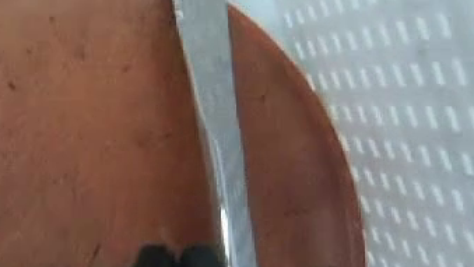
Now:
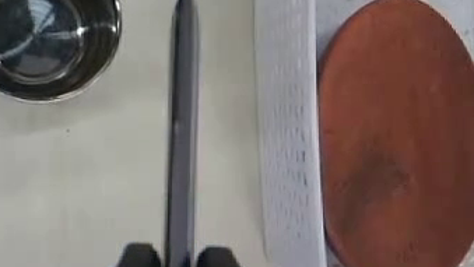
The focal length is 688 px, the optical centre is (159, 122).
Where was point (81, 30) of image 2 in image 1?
out of view
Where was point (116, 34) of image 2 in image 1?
out of view
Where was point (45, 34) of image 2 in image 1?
out of view
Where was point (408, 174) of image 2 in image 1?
out of view
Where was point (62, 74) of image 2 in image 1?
out of view
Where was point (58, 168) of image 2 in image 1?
out of view
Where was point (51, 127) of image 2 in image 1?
out of view
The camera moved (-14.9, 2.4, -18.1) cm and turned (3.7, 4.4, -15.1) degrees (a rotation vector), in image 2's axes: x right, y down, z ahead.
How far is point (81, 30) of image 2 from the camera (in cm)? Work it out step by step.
Match in image 1: out of view, so can't triangulate
Estimated depth ≈ 32.3 cm
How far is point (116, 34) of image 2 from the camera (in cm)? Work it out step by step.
Match in image 1: out of view, so can't triangulate
Estimated depth ≈ 27.0 cm
